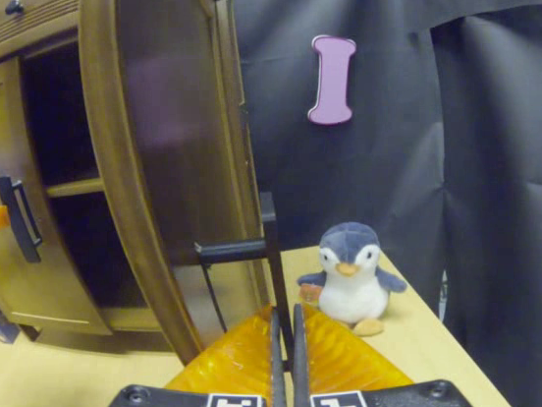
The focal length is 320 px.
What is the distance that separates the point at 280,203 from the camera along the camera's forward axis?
1.074 metres

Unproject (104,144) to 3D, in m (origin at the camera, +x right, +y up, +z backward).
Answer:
(-0.059, 0.023, -0.098)

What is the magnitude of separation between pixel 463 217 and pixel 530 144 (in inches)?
16.97

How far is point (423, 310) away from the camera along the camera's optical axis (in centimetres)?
53.5

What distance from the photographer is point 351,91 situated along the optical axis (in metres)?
0.915

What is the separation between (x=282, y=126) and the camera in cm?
95.5

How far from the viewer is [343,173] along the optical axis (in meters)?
1.034

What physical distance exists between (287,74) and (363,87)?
0.250 meters

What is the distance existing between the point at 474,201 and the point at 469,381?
574 mm

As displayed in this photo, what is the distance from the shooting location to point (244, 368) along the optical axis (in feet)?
0.300

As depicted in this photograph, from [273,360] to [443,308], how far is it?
52.86 inches

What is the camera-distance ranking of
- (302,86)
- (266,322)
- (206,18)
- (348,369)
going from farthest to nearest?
(302,86) → (206,18) → (266,322) → (348,369)

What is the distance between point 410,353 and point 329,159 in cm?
73.0

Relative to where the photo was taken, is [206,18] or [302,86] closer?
[206,18]

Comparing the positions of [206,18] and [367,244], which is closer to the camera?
[206,18]

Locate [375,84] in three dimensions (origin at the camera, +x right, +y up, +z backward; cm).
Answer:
(33.5, 43.0, -90.2)

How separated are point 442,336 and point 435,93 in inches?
31.91

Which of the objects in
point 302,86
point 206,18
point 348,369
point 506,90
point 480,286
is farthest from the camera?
point 302,86

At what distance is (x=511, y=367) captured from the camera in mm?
511

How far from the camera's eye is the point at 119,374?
1.516ft

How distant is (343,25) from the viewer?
32.09 inches

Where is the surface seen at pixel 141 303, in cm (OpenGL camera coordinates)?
(-24.1, -21.4, -52.9)
